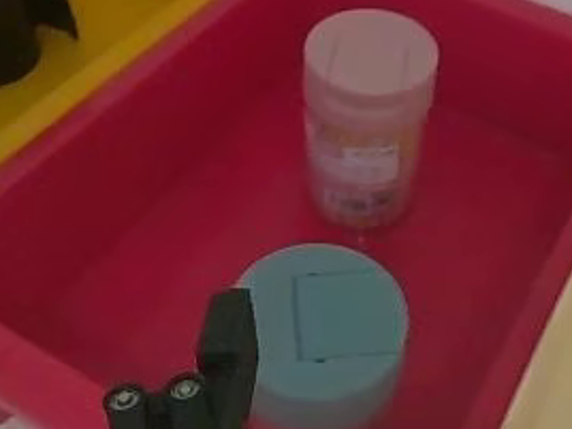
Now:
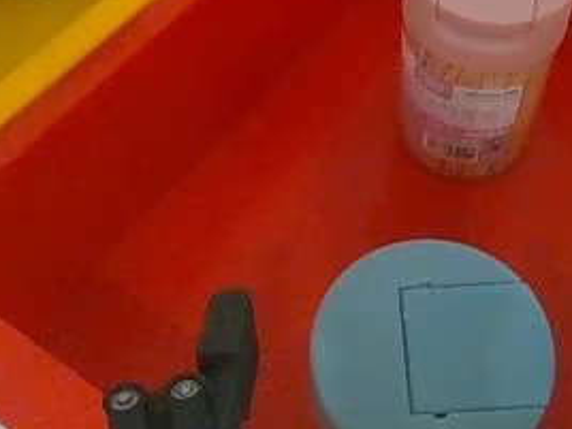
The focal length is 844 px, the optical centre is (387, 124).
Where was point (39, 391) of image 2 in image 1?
[15, 363]
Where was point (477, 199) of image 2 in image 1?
[369, 245]
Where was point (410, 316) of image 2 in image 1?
[298, 294]
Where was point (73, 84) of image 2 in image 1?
[39, 146]
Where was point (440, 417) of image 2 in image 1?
[319, 360]
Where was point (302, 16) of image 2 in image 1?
[224, 101]
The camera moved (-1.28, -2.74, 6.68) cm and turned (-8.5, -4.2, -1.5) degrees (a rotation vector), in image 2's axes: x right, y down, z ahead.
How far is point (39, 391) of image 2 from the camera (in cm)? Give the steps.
In image 1: (15, 363)
Lens distortion: small
Without the rotation = (15, 363) rotated by (8.5, 4.2, 1.5) degrees = (92, 219)
Shift in y = 219 - 391 = -172 px
Pixels from centre = 219 - 124 = 95 px
Depth = (focal length * move down - pixels from centre * move ahead) / shift = (844 * (-2.74) - 95 * 6.68) / (-172) = (-2312.56 - 634.6) / (-172) = -2947.16 / (-172) = 17.1 cm
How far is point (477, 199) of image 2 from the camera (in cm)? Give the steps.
In image 1: (369, 245)
Lens distortion: small
Without the rotation = (369, 245) rotated by (8.5, 4.2, 1.5) degrees = (429, 119)
Shift in y = 119 - 199 = -80 px
Pixels from centre = 119 - 124 = -5 px
Depth = (focal length * move down - pixels from centre * move ahead) / shift = (844 * (-2.74) - (-5) * 6.68) / (-80) = (-2312.56 - (-33.4)) / (-80) = -2279.16 / (-80) = 28.5 cm
